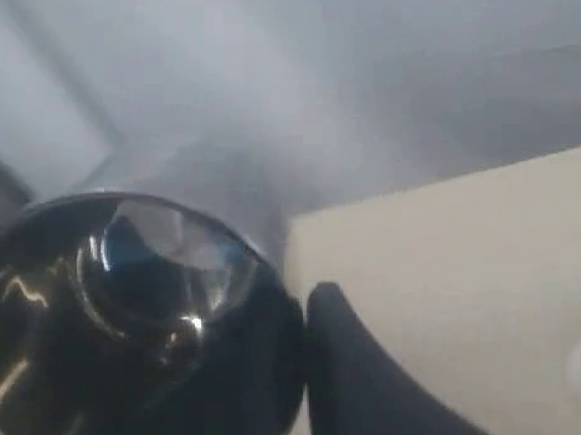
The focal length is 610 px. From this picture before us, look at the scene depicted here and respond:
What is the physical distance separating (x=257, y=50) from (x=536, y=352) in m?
0.48

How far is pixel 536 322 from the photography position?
41.5 cm

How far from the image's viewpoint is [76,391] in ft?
0.50

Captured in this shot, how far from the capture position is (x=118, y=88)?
0.75 m

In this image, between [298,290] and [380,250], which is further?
[380,250]

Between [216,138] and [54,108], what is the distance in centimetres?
20.6

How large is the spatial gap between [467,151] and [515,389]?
0.53 metres

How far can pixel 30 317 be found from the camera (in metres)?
0.15

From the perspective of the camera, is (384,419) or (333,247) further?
(333,247)

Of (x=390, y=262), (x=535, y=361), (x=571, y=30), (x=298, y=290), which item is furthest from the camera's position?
(x=571, y=30)

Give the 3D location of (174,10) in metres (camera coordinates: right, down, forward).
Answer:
(-0.131, -0.234, 0.679)

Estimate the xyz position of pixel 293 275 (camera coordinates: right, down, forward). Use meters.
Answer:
(0.003, 0.048, 0.506)

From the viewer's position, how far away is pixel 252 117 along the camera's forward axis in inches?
31.45

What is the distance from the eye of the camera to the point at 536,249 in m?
0.45

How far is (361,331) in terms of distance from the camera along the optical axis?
97 mm

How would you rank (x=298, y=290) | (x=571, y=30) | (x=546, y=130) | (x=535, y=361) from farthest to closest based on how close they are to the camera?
1. (x=546, y=130)
2. (x=571, y=30)
3. (x=535, y=361)
4. (x=298, y=290)

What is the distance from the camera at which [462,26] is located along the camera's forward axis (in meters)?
0.71

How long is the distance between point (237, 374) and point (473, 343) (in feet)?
1.20

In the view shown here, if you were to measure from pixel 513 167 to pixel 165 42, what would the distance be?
420 millimetres

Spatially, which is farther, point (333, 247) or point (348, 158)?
point (348, 158)

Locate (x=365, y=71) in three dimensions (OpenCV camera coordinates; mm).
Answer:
(94, -184, 754)

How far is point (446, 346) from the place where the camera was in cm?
42.3

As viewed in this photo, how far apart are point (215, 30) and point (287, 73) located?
0.345 feet
